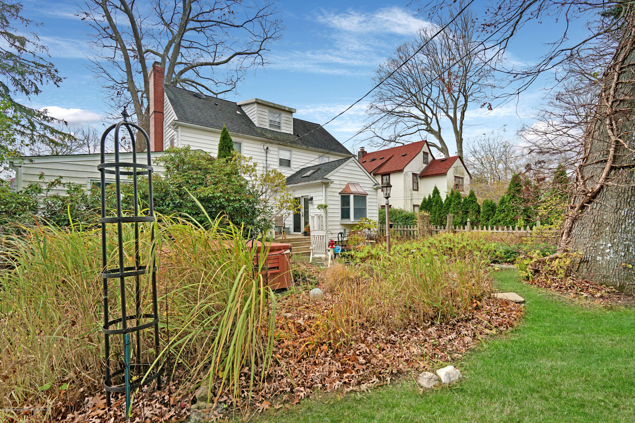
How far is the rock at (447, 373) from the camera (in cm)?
251.0
